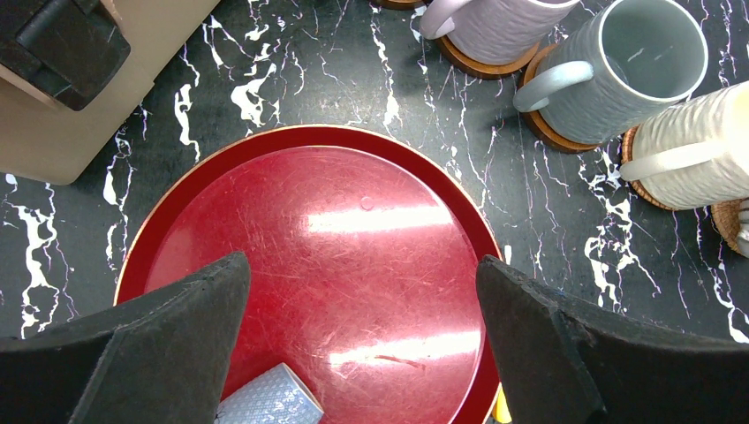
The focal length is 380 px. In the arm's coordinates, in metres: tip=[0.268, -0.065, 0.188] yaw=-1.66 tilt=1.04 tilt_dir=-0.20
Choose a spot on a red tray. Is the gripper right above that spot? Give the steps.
Red tray: pixel (357, 229)
Where the gripper would land: (327, 267)
Error right in the picture ≈ 0.025 m
Error up in the picture ≈ 0.032 m
Picture right, in the arm's axes = (cos(yaw), sin(yaw)) = (cos(-1.66), sin(-1.66)) = (-0.089, -0.996)
Picture up, in the arm's axes = (-sin(yaw), cos(yaw)) = (0.996, -0.089)
Move = error right * picture right + error up * picture up = 0.025 * (-0.089, -0.996) + 0.032 * (0.996, -0.089) = (0.030, -0.028) m
Target = tip + move = (0.268, -0.065) + (0.030, -0.028) = (0.298, -0.093) m
Distance to move = sqrt(0.030^2 + (-0.028)^2) = 0.041 m
Lined up (within 0.02 m)? 0.041 >= 0.02, so no
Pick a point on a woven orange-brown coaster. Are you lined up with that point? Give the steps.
Woven orange-brown coaster: pixel (537, 124)
Where the gripper would land: (327, 267)
Error right in the picture ≈ 0.194 m
Error up in the picture ≈ 0.135 m
Picture right, in the arm's axes = (cos(yaw), sin(yaw)) = (cos(-1.66), sin(-1.66)) = (-0.089, -0.996)
Picture up, in the arm's axes = (-sin(yaw), cos(yaw)) = (0.996, -0.089)
Move = error right * picture right + error up * picture up = 0.194 * (-0.089, -0.996) + 0.135 * (0.996, -0.089) = (0.117, -0.205) m
Target = tip + move = (0.268, -0.065) + (0.117, -0.205) = (0.385, -0.270) m
Distance to move = sqrt(0.117^2 + (-0.205)^2) = 0.236 m
Lined up (within 0.02 m)? 0.236 >= 0.02, so no
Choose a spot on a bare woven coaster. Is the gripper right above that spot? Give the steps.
Bare woven coaster: pixel (724, 212)
Where the gripper would land: (327, 267)
Error right in the picture ≈ 0.402 m
Error up in the picture ≈ 0.057 m
Picture right, in the arm's axes = (cos(yaw), sin(yaw)) = (cos(-1.66), sin(-1.66)) = (-0.089, -0.996)
Picture up, in the arm's axes = (-sin(yaw), cos(yaw)) = (0.996, -0.089)
Move = error right * picture right + error up * picture up = 0.402 * (-0.089, -0.996) + 0.057 * (0.996, -0.089) = (0.021, -0.405) m
Target = tip + move = (0.268, -0.065) + (0.021, -0.405) = (0.289, -0.470) m
Distance to move = sqrt(0.021^2 + (-0.405)^2) = 0.406 m
Lined up (within 0.02 m)? 0.406 >= 0.02, so no
